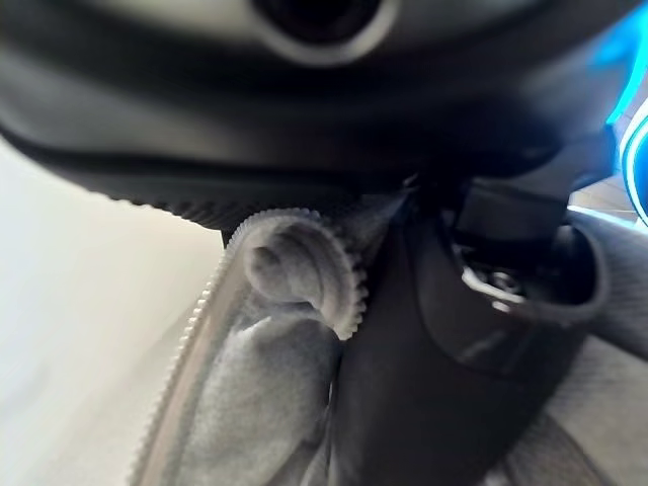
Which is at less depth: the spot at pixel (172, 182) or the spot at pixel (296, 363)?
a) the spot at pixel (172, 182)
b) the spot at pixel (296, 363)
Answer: a
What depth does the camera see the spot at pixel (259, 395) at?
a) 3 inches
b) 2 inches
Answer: a
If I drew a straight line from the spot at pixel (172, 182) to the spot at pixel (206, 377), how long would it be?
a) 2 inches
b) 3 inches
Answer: a
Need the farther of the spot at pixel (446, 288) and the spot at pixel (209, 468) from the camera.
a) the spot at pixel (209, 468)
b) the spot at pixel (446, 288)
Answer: a
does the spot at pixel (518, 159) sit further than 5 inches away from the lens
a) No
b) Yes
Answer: a
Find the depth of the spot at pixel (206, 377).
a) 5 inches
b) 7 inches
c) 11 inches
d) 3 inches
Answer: d
